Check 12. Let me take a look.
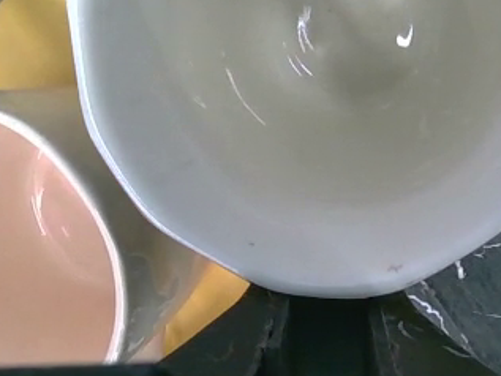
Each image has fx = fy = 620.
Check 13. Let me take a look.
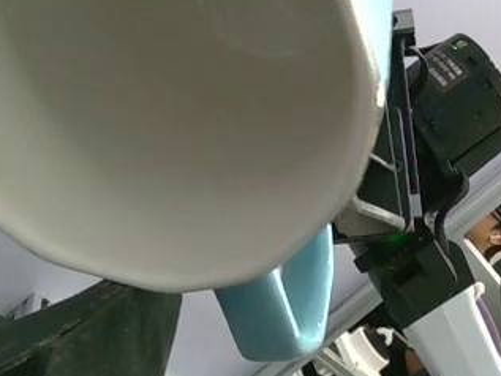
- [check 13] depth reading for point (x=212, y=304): 781 mm
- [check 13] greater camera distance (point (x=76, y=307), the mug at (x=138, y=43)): the mug at (x=138, y=43)
